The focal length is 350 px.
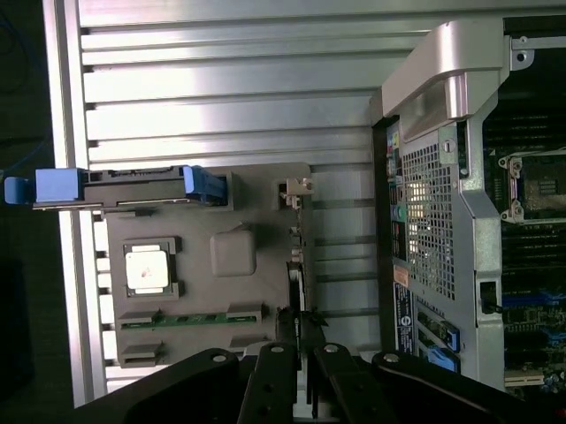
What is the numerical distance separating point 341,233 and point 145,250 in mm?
207

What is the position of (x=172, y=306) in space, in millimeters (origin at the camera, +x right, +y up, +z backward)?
(-118, -96, -371)

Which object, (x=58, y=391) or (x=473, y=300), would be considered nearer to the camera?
(x=473, y=300)

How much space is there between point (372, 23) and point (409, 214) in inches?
8.36

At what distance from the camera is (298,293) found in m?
0.297

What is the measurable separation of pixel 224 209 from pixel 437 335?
21.4 centimetres

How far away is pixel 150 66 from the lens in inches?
14.62

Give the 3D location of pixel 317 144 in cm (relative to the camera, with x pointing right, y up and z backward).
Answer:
(3.7, 7.7, -37.4)

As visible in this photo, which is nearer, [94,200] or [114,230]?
[94,200]

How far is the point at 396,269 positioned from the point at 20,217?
1.415 metres

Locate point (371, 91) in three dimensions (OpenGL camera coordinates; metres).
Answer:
(0.096, 0.134, -0.372)

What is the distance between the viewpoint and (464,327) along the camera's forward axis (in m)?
0.225

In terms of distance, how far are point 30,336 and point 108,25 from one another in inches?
52.74

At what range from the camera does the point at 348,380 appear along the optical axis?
0.087m

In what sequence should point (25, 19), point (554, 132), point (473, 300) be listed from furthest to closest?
1. point (25, 19)
2. point (554, 132)
3. point (473, 300)

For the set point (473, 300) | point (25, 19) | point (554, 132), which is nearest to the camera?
point (473, 300)

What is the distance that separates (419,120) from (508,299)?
0.706ft

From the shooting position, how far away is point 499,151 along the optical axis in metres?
0.357

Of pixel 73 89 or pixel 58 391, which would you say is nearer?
pixel 73 89

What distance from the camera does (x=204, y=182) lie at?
0.227m

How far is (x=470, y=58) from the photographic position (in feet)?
0.676

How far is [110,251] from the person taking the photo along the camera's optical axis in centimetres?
36.9

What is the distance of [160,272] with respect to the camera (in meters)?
0.355
